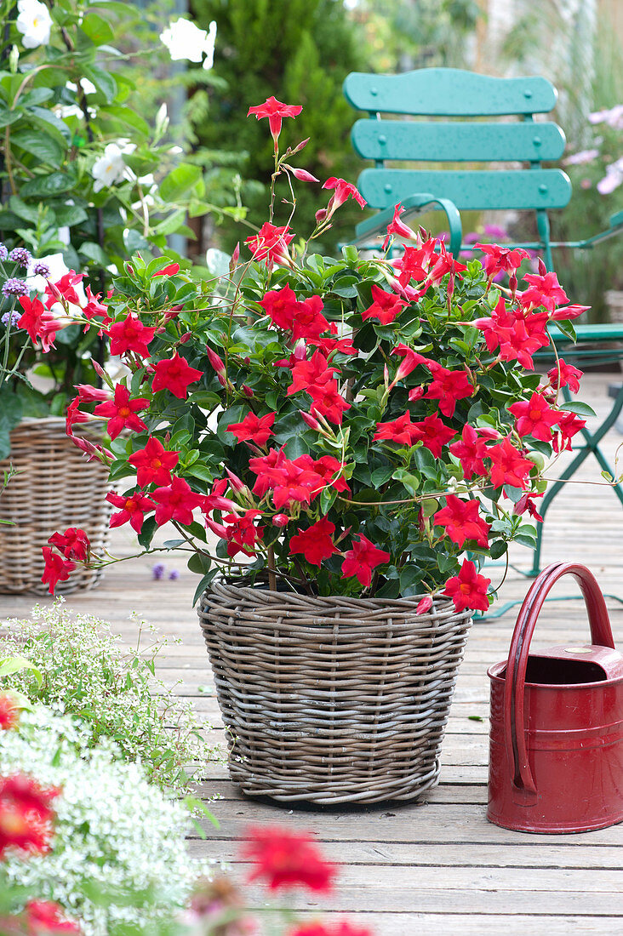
Would the large woven basket at pixel x=332, y=692 be more than 3.1 m from the camera in this shot? Format: JSON

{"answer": false}

I want the one farther from the camera, the potted plant at pixel x=331, y=480 or the chair armrest at pixel x=415, y=208. Format: JSON

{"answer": "chair armrest"}

Which has the larger depth value, the watering can handle or the chair backrest slat at pixel x=457, y=140? Format: JSON

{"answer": "chair backrest slat"}

How far is the chair backrest slat at pixel x=457, y=140 located from the watering can handle at pixel x=521, y=662 in meters? Format: JSON

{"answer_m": 1.70}

between the spot at pixel x=483, y=418 and the spot at pixel x=408, y=181 which is further from camera
Format: JSON

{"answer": "spot at pixel x=408, y=181"}

Ranking the spot at pixel x=147, y=741 and the wooden plank at pixel x=448, y=93 by distance from the camera, which comes out farther? Format: JSON

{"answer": "wooden plank at pixel x=448, y=93"}

